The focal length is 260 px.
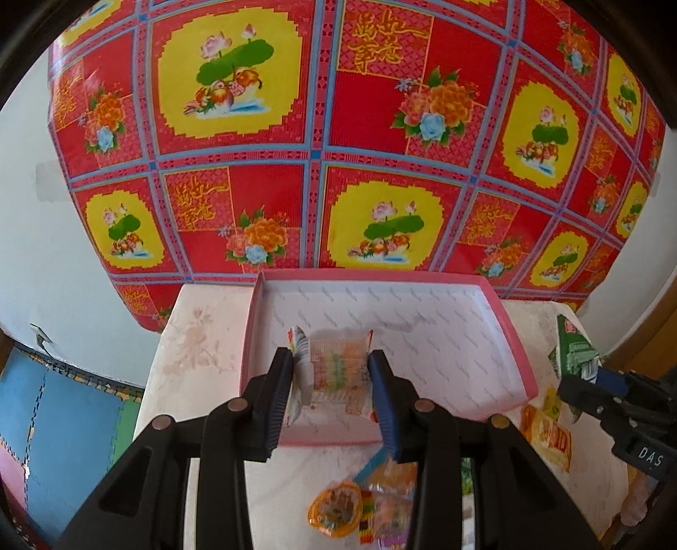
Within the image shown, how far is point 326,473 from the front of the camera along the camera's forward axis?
6.46 inches

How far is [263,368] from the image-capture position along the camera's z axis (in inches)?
8.73

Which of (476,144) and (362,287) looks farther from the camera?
(362,287)

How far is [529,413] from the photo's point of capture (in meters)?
0.187

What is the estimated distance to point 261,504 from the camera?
14.0 centimetres

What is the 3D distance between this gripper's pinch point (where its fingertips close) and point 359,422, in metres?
0.105

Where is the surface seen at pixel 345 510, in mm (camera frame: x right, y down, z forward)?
(13, 159, 135)

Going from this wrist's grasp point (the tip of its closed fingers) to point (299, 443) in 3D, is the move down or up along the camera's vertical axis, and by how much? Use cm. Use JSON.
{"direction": "down", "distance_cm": 7.3}

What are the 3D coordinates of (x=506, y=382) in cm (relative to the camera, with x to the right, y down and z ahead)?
(19.8, 10.5, 22.4)

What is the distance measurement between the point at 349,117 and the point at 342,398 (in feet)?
0.622

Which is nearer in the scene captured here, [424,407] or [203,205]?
[424,407]

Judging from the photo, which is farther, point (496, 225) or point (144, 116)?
point (496, 225)

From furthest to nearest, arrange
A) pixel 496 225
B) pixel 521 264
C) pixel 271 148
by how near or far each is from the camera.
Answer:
pixel 521 264
pixel 496 225
pixel 271 148

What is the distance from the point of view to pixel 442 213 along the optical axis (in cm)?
23.1

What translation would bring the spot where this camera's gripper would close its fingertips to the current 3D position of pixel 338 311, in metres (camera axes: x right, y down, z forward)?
(0.012, -0.011, 0.144)

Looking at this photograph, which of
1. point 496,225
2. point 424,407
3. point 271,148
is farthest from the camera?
point 496,225

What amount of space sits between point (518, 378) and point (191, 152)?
390mm

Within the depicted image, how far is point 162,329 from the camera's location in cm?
34.7

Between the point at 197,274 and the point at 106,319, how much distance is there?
304 mm

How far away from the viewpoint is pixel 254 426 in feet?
0.233

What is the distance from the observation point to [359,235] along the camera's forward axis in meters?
0.250

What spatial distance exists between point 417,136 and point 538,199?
168mm

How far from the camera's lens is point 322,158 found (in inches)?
7.57

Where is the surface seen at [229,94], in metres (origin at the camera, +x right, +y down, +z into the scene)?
(-0.074, -0.146, 0.144)

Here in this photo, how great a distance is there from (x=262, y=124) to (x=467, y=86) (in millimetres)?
168

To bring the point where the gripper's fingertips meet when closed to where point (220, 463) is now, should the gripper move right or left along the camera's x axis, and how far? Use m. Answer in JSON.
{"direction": "left", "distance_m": 0.028}

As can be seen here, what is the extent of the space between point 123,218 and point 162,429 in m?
0.254
